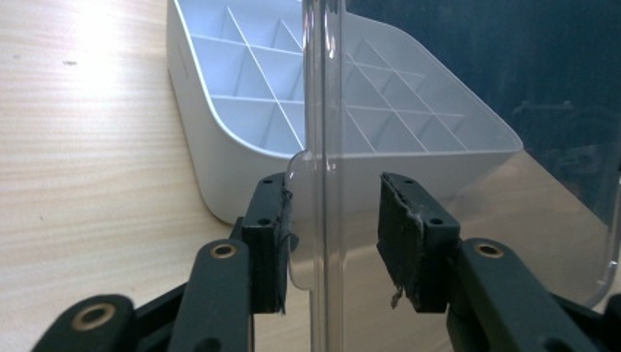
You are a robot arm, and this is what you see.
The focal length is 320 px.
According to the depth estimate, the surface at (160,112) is 26.6 centimetres from the camera.
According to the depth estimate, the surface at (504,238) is 20.4 centimetres from the camera.
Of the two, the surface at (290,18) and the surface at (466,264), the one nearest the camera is the surface at (466,264).
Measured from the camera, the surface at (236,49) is 27.8 centimetres away.
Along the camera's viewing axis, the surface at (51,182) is 19.0 centimetres out.
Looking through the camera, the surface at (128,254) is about 17.9 centimetres away.
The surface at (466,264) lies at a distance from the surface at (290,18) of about 35.0 centimetres.
